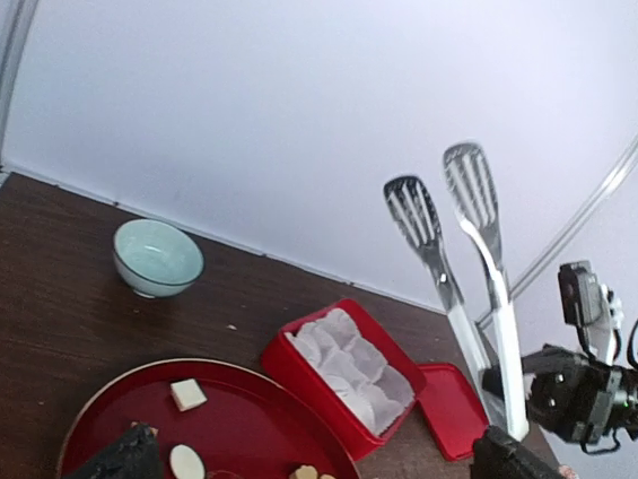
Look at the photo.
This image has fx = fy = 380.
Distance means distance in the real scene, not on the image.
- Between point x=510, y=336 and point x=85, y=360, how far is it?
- 0.373 metres
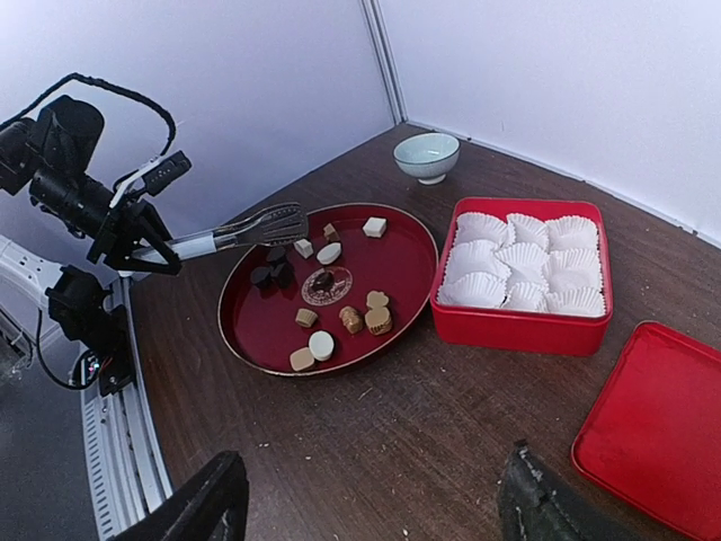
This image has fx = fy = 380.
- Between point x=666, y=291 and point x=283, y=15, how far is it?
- 0.791 metres
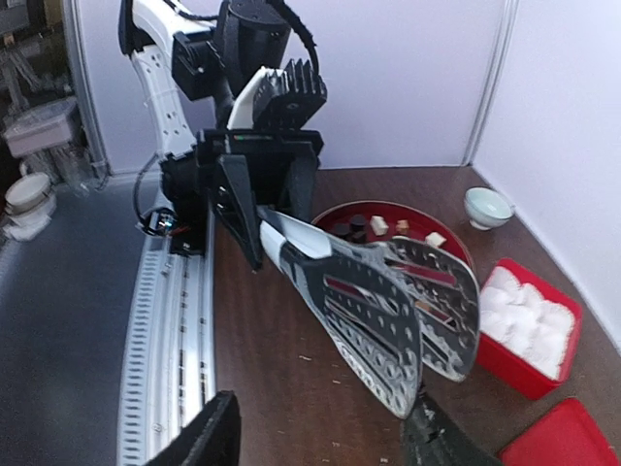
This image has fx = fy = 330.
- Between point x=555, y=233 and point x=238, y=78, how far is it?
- 0.743 metres
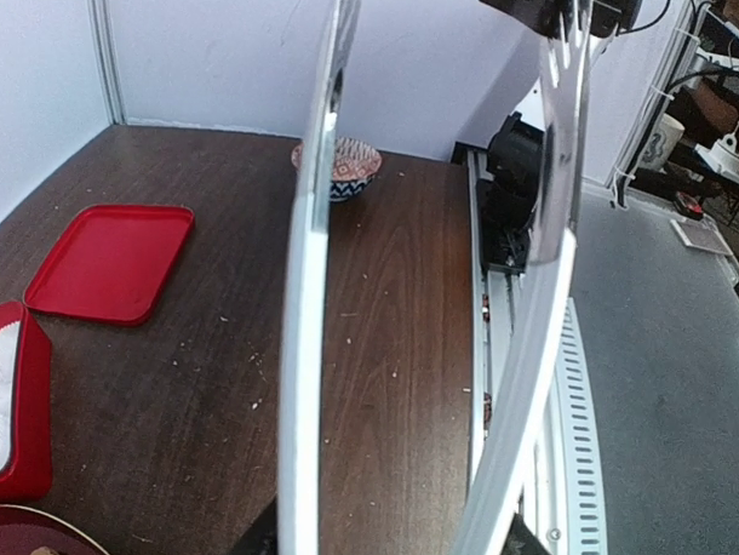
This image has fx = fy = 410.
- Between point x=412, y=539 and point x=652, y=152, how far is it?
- 0.888 metres
